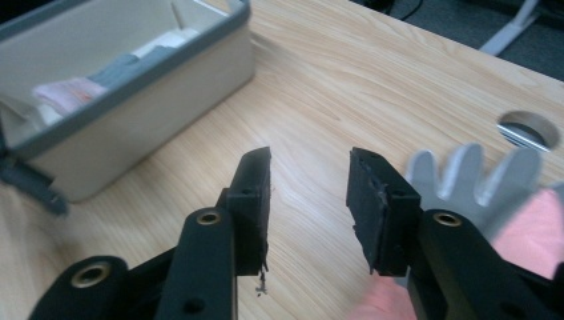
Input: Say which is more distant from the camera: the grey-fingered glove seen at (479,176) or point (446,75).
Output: The farther one is point (446,75).
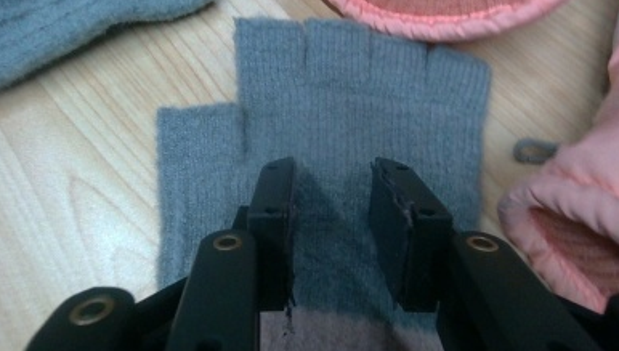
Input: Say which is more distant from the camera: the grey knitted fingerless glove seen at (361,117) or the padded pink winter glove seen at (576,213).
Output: The farther one is the grey knitted fingerless glove.
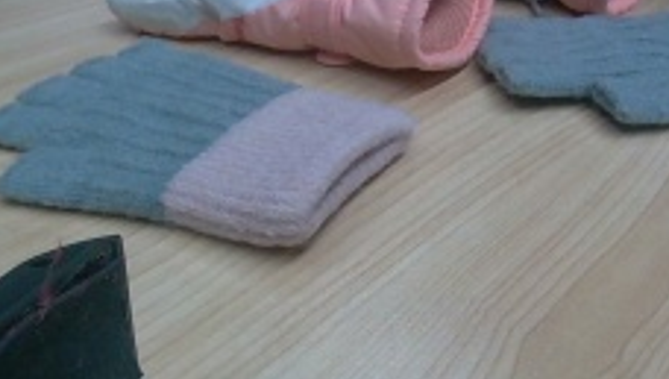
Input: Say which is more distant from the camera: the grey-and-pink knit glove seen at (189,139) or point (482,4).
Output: The farther one is point (482,4).
